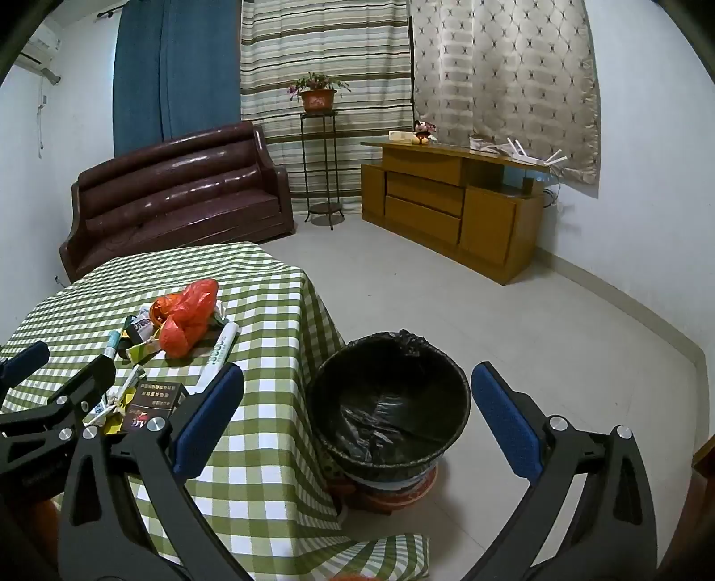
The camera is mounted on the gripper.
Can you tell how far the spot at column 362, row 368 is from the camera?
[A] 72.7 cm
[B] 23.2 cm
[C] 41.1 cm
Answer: [C]
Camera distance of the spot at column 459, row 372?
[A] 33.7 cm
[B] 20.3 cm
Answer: [A]
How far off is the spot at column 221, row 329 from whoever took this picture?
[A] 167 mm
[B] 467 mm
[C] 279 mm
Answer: [C]
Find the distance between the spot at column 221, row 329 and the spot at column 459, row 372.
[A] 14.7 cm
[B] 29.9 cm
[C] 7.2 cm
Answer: [B]
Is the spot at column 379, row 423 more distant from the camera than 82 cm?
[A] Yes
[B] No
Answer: [B]
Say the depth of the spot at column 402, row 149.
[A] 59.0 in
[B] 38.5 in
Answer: [A]
